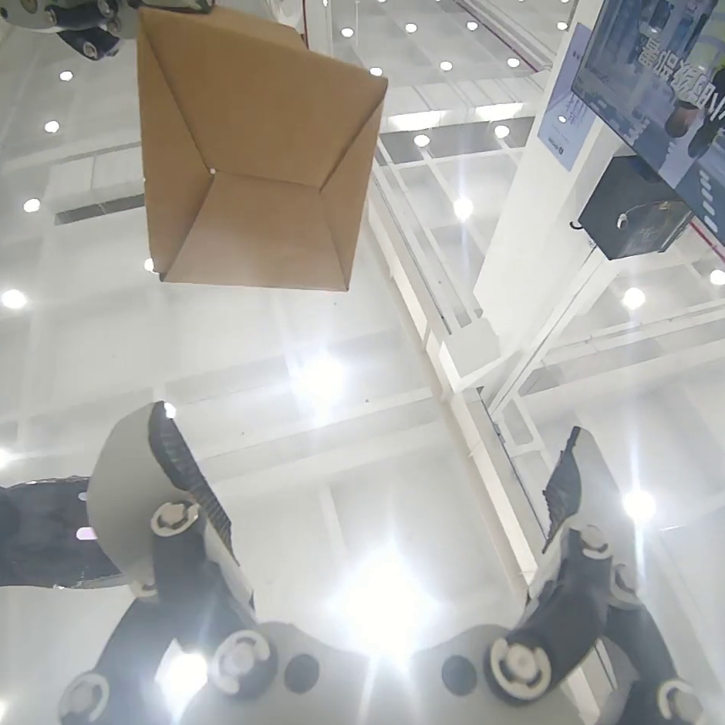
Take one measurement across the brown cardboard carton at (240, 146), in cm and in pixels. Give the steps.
Actual span ≈ 7.9 cm
Opposite edges: (142, 141), (373, 154)
Span in pixels = sqrt((373 - 142)^2 + (154 - 141)^2) = 231 px
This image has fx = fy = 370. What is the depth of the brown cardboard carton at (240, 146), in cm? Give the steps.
Depth = focal length * actual span / span in pixels = 370 * 7.9 / 231 = 12.7 cm
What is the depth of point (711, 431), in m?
5.00
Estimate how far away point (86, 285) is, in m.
5.06
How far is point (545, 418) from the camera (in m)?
5.53
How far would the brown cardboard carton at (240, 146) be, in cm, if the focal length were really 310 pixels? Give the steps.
Depth = focal length * actual span / span in pixels = 310 * 7.9 / 231 = 10.6 cm
